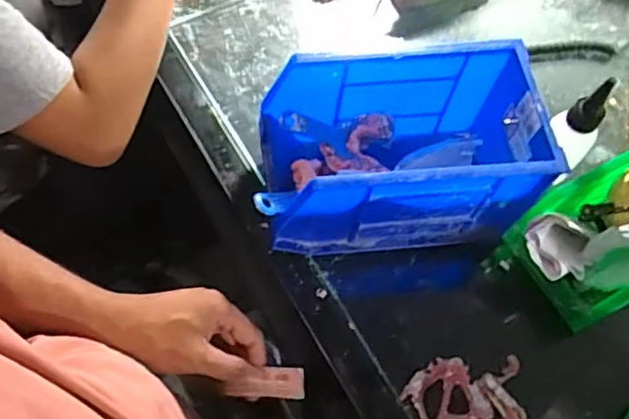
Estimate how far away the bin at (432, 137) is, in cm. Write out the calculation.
Edge pixels: (261, 159), (555, 139)
Actual size ≈ 25.7 cm
Size in the image = sqrt((555 - 261)^2 + (159 - 139)^2) = 295 px
Focal length ≈ 610 px
Distance = focal length * actual size / size in the image = 610 * 25.7 / 295 = 53.1 cm
